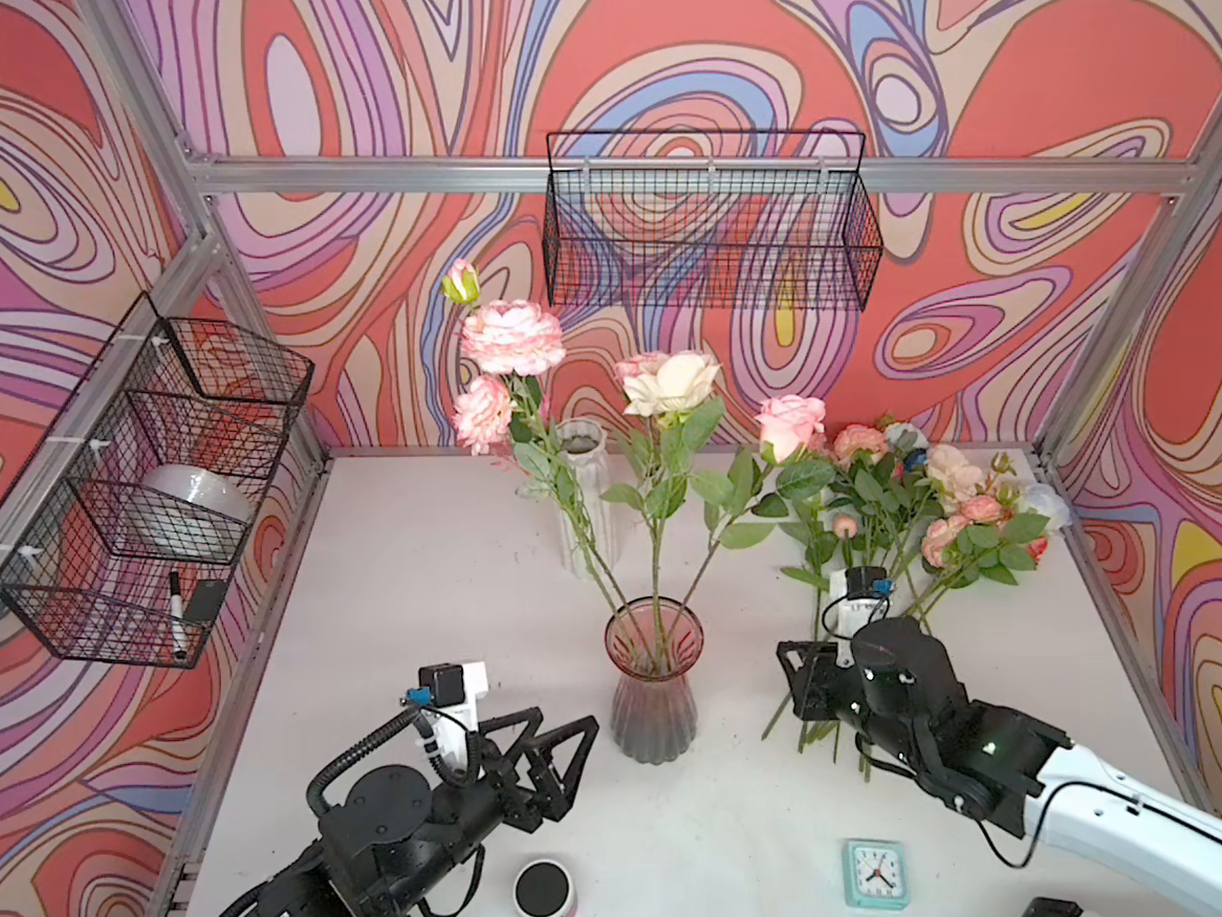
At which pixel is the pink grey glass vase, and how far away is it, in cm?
(653, 643), 80.8 cm
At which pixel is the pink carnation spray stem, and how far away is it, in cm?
(504, 344), 57.9 cm
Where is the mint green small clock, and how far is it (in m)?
(876, 872), 0.806 m
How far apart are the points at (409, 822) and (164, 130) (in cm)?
82.0
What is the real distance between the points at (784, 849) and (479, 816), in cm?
38.9
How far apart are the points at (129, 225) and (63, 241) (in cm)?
11.3
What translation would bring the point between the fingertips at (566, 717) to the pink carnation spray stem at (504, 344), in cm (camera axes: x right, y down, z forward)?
-3.4, -31.0, -11.6
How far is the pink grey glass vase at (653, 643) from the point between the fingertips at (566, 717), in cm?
14.6
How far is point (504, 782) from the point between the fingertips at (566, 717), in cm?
11.2
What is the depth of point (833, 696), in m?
0.694
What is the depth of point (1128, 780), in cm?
52.6
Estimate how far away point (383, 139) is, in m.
0.913
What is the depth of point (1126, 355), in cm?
110.7
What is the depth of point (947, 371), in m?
1.184
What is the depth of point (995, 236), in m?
1.028
